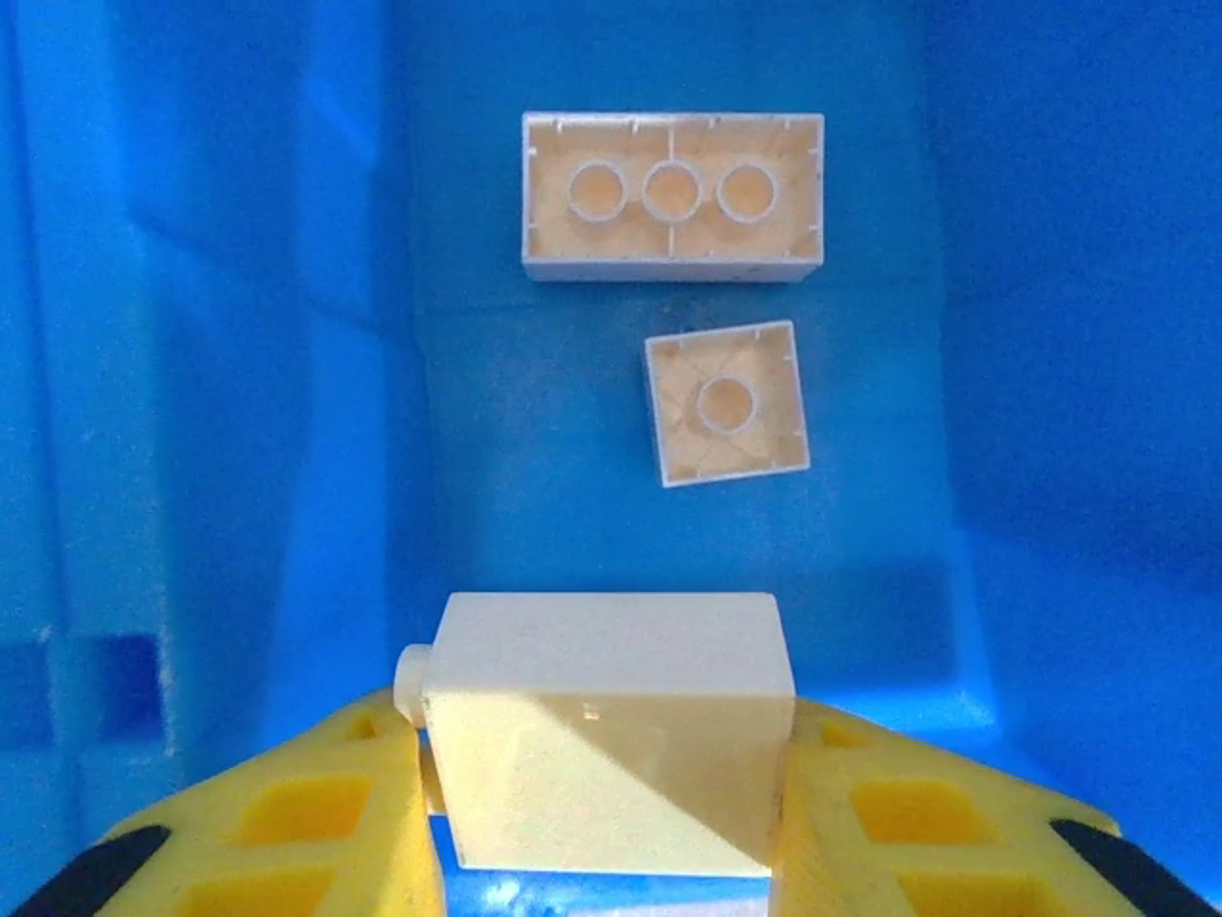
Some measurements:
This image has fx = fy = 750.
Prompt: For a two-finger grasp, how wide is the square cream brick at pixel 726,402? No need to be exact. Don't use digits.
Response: three centimetres

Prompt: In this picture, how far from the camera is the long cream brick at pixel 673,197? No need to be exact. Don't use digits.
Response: sixteen centimetres

